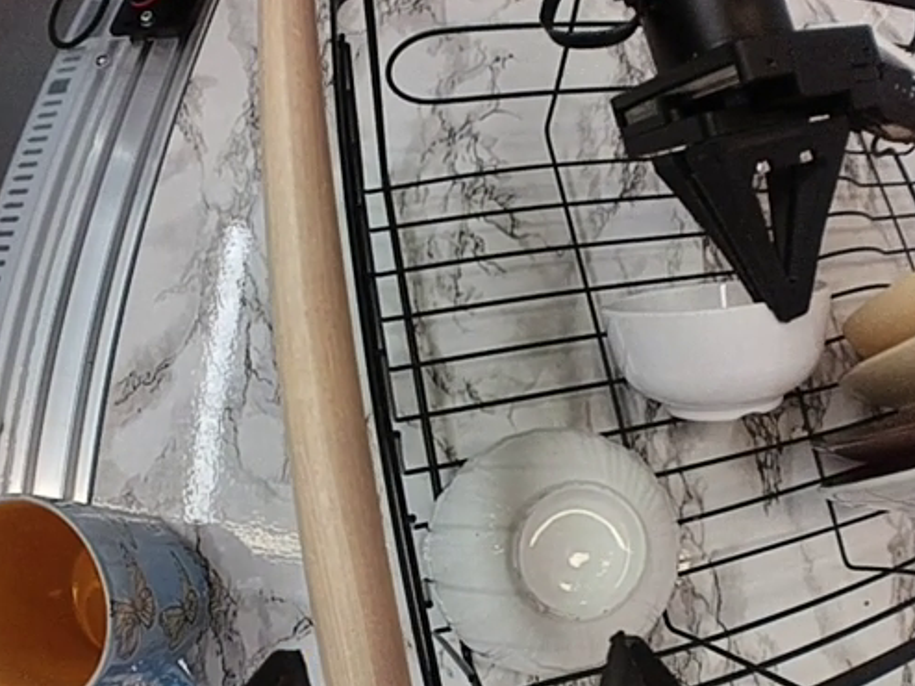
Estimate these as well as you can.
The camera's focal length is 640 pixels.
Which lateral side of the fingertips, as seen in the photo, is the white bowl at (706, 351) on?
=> right
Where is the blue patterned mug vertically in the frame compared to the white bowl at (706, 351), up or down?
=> down
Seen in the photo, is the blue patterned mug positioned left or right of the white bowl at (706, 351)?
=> left
